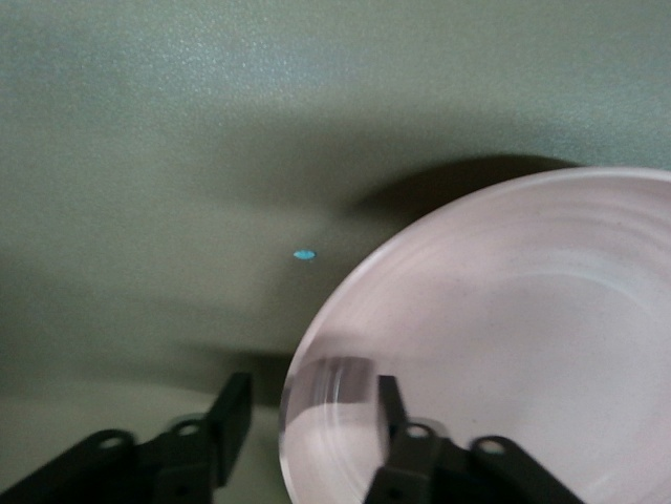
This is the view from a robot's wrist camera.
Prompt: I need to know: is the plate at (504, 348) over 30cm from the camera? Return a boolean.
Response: false

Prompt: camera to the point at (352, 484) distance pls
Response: 17.4cm

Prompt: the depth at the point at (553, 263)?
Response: 14.7cm

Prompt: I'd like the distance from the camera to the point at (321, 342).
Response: 14.9cm

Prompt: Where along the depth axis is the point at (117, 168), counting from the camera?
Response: 13.7cm

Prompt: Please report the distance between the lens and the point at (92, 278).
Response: 15.0cm

